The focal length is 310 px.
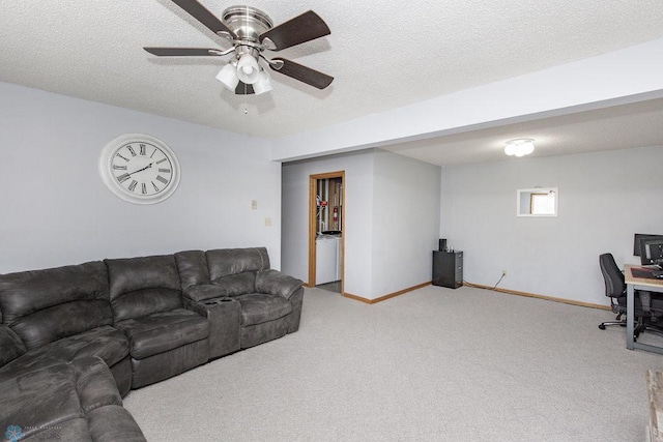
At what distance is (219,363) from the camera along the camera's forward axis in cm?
280

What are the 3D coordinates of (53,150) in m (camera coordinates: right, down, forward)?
(-2.55, -0.64, 2.82)

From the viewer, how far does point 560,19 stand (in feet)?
5.40

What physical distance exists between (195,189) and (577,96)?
3748mm

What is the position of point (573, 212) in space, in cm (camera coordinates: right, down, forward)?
(379, -13, 483)

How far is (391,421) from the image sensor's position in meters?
2.06

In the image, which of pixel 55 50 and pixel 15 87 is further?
pixel 15 87

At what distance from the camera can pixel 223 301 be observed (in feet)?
9.84

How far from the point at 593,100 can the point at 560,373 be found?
2247 millimetres

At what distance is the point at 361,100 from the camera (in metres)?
2.88

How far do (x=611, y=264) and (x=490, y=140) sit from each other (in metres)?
2.05

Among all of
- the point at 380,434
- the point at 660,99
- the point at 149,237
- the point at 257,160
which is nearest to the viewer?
the point at 380,434

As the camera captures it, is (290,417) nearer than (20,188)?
Yes

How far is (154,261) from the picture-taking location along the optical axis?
3119 millimetres

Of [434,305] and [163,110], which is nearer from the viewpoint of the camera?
[163,110]

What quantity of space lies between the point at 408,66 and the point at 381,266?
316cm

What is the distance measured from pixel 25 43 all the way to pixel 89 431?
233cm

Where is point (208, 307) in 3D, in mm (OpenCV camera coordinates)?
(-1117, 792, 2805)

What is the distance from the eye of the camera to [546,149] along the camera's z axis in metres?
4.49

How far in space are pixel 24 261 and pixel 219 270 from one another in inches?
64.7

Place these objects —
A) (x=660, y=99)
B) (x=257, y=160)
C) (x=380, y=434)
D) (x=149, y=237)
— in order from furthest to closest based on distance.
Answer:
(x=257, y=160) > (x=149, y=237) > (x=660, y=99) > (x=380, y=434)

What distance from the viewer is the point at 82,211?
2992mm

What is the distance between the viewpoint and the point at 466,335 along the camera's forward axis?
3490mm
